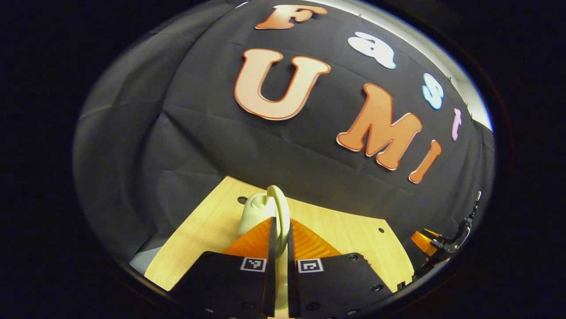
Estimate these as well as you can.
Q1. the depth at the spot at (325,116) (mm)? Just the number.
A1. 494

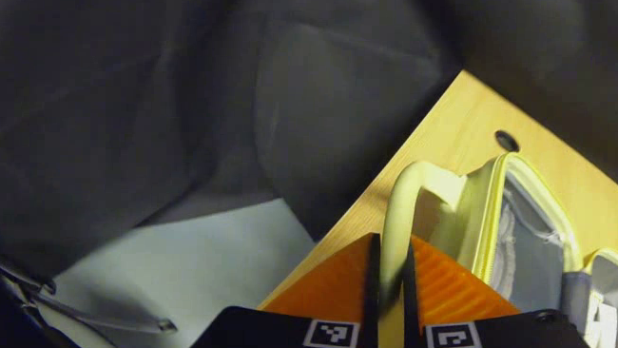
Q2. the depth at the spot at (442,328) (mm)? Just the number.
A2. 70

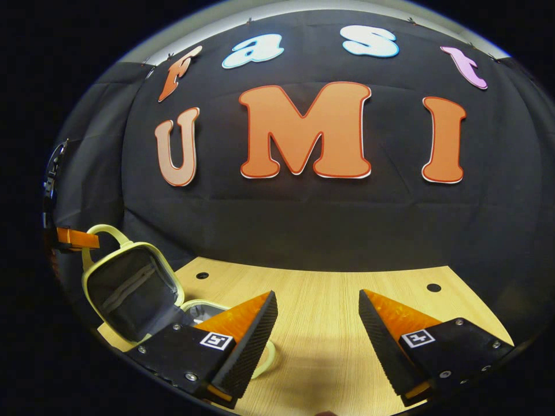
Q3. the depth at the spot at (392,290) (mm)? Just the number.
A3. 436

